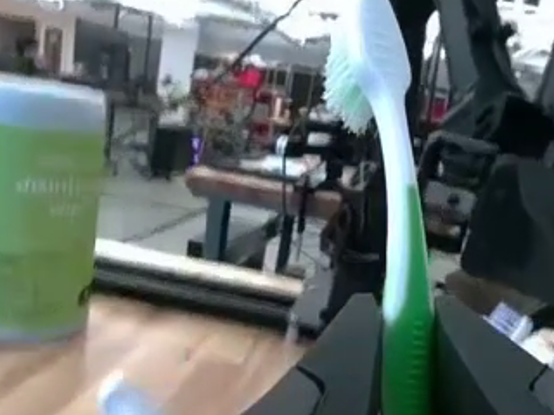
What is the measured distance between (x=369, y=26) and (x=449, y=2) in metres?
0.361

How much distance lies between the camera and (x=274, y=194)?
1627 millimetres

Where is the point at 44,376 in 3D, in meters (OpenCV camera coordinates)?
(-0.180, 0.133, 0.457)

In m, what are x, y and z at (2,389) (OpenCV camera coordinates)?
(-0.198, 0.134, 0.429)

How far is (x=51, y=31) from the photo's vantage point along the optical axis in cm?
479.0

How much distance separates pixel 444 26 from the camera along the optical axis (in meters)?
0.442

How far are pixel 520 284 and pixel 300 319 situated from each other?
1.253ft

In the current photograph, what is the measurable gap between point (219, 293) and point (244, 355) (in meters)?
0.127

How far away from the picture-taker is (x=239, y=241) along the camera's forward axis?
191.7 cm

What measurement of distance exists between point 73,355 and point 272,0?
15.850 ft

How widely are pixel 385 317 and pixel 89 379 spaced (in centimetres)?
41.1

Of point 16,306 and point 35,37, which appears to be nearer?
point 16,306

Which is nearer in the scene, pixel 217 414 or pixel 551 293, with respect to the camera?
pixel 551 293

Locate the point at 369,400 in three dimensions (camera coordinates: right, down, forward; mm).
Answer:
(11, 23, 66)

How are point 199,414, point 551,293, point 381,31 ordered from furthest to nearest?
point 199,414
point 551,293
point 381,31

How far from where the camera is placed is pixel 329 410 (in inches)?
2.49

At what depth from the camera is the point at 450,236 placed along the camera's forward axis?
260mm

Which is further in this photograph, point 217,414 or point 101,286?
point 101,286

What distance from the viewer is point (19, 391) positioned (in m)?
0.431

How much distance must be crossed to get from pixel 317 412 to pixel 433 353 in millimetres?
35

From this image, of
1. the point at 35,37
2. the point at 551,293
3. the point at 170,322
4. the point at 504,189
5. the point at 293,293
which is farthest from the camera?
the point at 35,37

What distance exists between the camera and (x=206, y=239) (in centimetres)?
179.9

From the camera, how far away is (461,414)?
0.252ft
